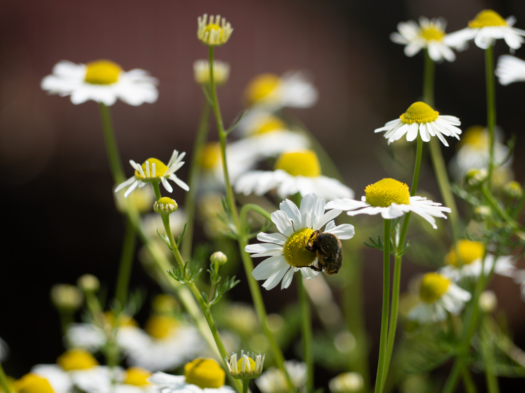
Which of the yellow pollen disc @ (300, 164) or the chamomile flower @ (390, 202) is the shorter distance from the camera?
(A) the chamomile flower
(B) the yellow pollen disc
(A) the chamomile flower
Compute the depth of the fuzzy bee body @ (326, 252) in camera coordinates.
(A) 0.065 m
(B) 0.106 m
(B) 0.106 m
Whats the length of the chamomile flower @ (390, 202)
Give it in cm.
1.9 cm
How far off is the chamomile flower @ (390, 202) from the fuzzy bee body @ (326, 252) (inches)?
0.5 in
